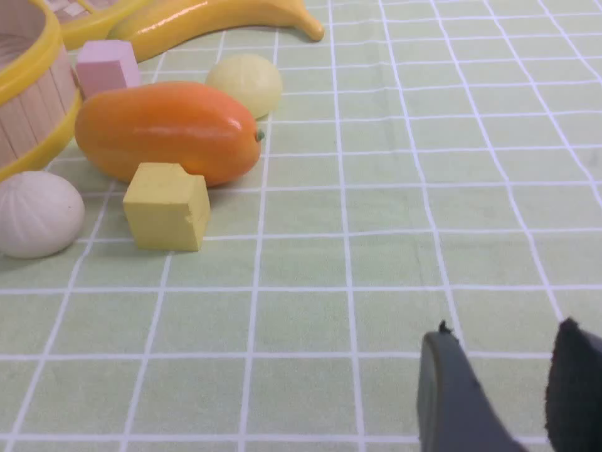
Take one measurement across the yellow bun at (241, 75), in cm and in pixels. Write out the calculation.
True span ≈ 5.1 cm
Endpoints: (220, 60), (279, 101)
Span in pixels = √((279 - 220)² + (101 - 60)²) = 72 px
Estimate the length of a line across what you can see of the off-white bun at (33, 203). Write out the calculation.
True span ≈ 4.7 cm
Endpoints: (33, 171), (33, 258)
Span in pixels = 258 - 171 = 87 px
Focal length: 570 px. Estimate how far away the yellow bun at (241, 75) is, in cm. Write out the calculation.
Distance from the camera = focal length · true span / span in pixels = 570 · 5.1 / 72 = 40.4 cm
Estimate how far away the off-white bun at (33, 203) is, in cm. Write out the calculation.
Distance from the camera = focal length · true span / span in pixels = 570 · 4.7 / 87 = 30.8 cm
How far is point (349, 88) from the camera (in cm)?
42.9
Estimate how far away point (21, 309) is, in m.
0.290
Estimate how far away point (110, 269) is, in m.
0.307
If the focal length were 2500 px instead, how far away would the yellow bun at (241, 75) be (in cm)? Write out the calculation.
Distance from the camera = focal length · true span / span in pixels = 2500 · 5.1 / 72 = 177.1 cm
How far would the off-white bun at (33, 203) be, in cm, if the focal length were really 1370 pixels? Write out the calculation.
Distance from the camera = focal length · true span / span in pixels = 1370 · 4.7 / 87 = 74.0 cm
